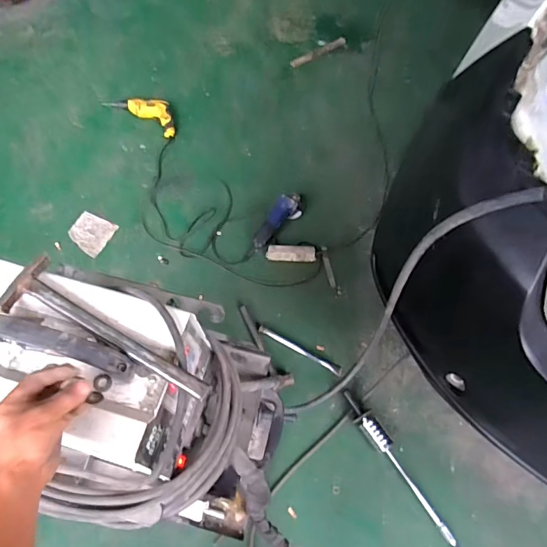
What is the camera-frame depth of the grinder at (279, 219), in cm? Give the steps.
Opposite edges: (296, 193), (260, 249)
Actual size across the view ≈ 25.0 cm
Size in the image = √((296 − 260)² + (249 − 193)²) = 67 px
Focal length ≈ 430 px
Depth = focal length × actual size ÷ size in the image = 430 × 25.0 ÷ 67 = 160.4 cm
